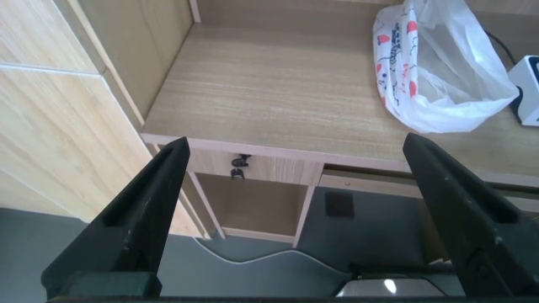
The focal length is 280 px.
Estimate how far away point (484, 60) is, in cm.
45.9
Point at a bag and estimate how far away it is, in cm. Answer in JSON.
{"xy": [446, 87], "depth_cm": 52.2}
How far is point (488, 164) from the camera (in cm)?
44.1
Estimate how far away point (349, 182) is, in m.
0.54
